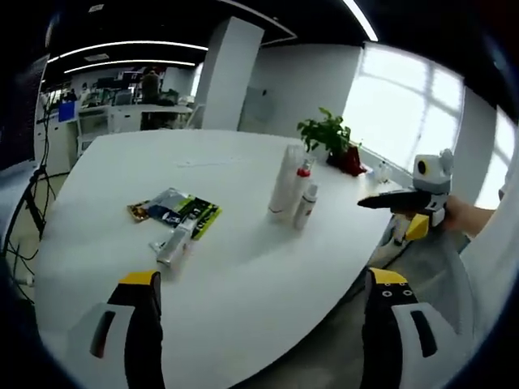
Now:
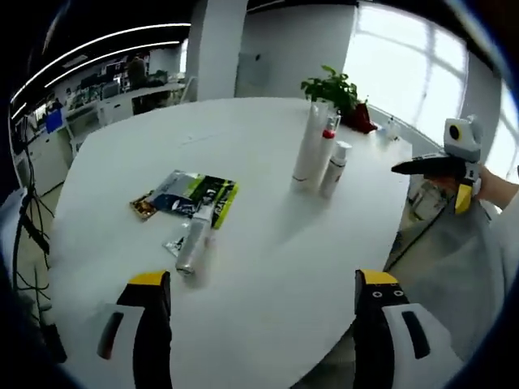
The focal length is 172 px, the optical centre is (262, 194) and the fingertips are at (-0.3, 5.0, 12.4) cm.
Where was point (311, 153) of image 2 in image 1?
[286, 189]
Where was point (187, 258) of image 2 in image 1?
[168, 254]
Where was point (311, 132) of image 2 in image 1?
[286, 170]
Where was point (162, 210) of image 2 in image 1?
[154, 217]
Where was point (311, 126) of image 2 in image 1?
[286, 165]
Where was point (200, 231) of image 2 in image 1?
[181, 238]
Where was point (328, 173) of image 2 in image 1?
[300, 208]
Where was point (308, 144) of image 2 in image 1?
[283, 180]
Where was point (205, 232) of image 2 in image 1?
[185, 240]
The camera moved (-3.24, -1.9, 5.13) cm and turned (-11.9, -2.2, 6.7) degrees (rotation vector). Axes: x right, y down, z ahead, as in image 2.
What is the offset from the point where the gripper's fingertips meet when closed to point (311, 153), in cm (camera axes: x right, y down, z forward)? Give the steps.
In image 1: (286, 189)
Lens distortion: too large to triangulate
Depth by eye ≈ 29.8 cm
Right of the camera ≈ 8.9 cm
Down from the camera ≈ -7.4 cm
Offset = (right, down, depth) - fingertips = (8.9, -7.4, 29.8) - (-0.3, 5.0, 12.4) = (9.2, -12.4, 17.4) cm
Is that point where the fingertips would close? no
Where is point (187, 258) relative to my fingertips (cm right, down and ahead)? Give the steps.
In image 1: (168, 254)
Lens distortion: too large to triangulate
Depth by eye ≈ 18.3 cm
Right of the camera ≈ -9.1 cm
Down from the camera ≈ 7.7 cm
Offset = (right, down, depth) - fingertips = (-9.1, 7.7, 18.3) - (-0.3, 5.0, 12.4) = (-8.8, 2.7, 5.9) cm
Is that point where the fingertips would close? no
